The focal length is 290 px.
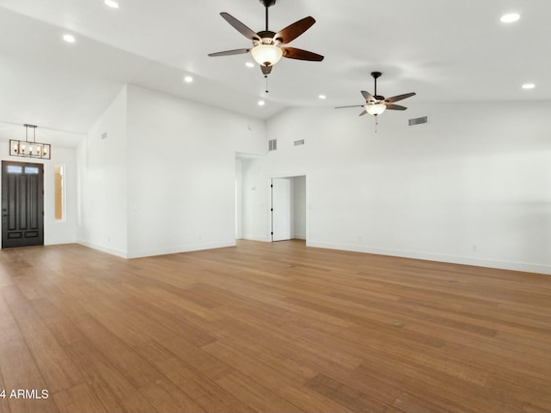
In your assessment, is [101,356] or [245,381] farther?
[101,356]

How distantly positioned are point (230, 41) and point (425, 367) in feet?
15.8

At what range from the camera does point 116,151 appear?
7501 mm

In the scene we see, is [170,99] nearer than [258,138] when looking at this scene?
Yes

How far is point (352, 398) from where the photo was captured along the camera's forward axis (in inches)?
74.6

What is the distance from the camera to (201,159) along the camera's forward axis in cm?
840

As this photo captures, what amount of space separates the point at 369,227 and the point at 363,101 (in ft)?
10.5

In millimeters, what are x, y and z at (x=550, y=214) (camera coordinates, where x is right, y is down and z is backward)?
(5108, 143, -5125)

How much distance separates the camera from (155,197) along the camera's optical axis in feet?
24.6

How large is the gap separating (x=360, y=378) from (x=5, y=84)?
8.50 m

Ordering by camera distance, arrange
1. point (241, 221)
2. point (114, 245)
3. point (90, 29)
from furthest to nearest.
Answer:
point (241, 221) > point (114, 245) > point (90, 29)

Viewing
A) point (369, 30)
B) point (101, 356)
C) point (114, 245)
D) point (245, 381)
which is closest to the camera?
point (245, 381)

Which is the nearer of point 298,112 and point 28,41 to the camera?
point 28,41

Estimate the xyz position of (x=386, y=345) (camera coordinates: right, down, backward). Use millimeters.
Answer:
(1027, 1281, -2609)

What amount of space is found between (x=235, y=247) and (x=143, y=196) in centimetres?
298

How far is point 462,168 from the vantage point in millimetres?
6089

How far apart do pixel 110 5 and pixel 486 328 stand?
19.2ft

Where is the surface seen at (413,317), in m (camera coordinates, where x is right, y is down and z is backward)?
(1.59, 1.27, -3.24)

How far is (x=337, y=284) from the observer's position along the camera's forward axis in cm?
465

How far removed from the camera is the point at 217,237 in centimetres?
875

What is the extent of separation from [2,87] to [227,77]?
15.7ft

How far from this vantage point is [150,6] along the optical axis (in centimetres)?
370

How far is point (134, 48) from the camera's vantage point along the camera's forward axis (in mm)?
5008
